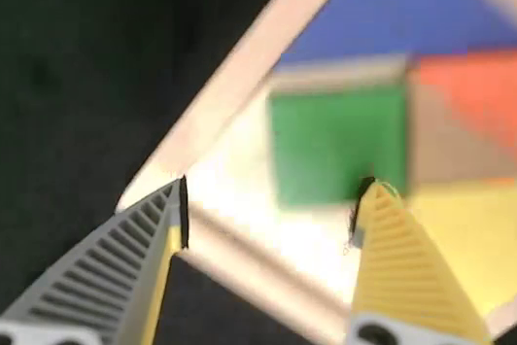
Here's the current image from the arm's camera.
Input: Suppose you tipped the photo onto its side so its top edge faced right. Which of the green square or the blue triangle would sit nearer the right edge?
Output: The blue triangle.
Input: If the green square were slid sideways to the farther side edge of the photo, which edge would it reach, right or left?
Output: Left.
